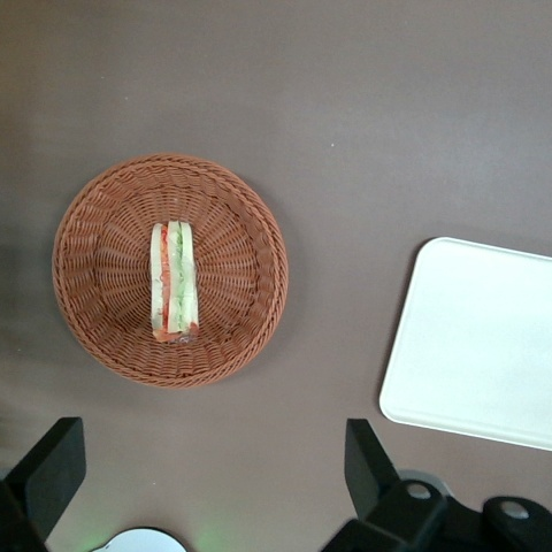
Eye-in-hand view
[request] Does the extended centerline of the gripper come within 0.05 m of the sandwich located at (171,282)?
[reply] No.
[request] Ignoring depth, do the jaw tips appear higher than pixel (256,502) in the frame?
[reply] Yes.
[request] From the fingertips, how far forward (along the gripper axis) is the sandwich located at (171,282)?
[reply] Roughly 35.2 cm.
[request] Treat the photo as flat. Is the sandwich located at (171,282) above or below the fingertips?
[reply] Above.
